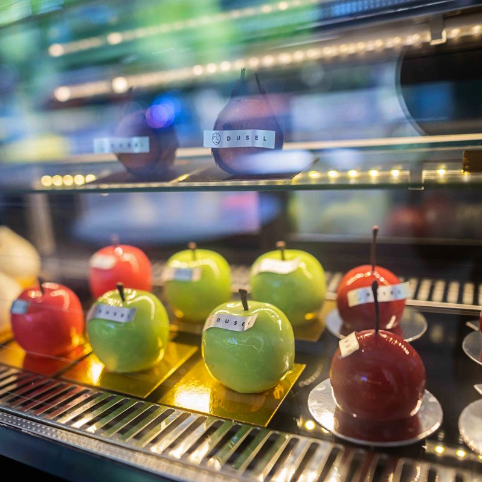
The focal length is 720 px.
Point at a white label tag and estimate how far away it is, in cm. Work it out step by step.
Position in the image: (240, 138)
Endpoints: (205, 138), (274, 138)
Span in pixels = 274 - 205 = 69 px
Physical span: about 5.0 cm
Depth = focal length * physical span / span in pixels = 720 * 5.0 / 69 = 52.2 cm
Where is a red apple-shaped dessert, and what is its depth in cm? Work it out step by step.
Position in the image: (378, 376)
Endpoints: (339, 345), (417, 409)
Span in pixels = sqrt((417 - 339)^2 + (409 - 345)^2) = 101 px
Physical span: about 6.5 cm
Depth = focal length * physical span / span in pixels = 720 * 6.5 / 101 = 46.3 cm
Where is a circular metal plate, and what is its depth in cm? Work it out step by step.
Position in the image: (367, 427)
Endpoints: (310, 413), (438, 427)
Span in pixels = sqrt((438 - 310)^2 + (427 - 413)^2) = 129 px
Physical span: about 8.4 cm
Depth = focal length * physical span / span in pixels = 720 * 8.4 / 129 = 46.9 cm
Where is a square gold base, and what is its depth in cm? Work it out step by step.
Position in the image: (228, 398)
Endpoints: (165, 394), (284, 398)
Span in pixels = sqrt((284 - 165)^2 + (398 - 394)^2) = 119 px
Physical span: about 8.6 cm
Depth = focal length * physical span / span in pixels = 720 * 8.6 / 119 = 52.0 cm
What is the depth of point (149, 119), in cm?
57.7
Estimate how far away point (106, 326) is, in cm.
55.3
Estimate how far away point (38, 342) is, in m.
0.606
